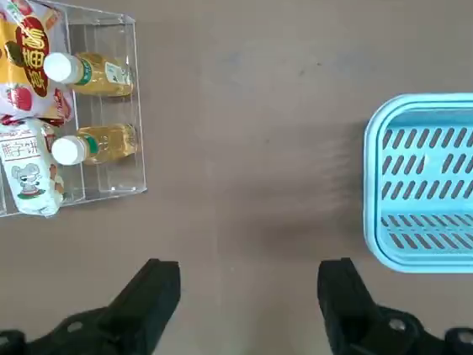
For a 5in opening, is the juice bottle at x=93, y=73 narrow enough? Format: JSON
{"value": true}
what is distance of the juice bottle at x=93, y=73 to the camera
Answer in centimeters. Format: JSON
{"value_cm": 48}
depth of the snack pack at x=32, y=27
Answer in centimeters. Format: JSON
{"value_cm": 45}
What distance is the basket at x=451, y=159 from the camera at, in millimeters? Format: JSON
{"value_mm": 580}
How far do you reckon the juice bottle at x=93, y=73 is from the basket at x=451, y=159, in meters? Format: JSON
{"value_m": 0.61}
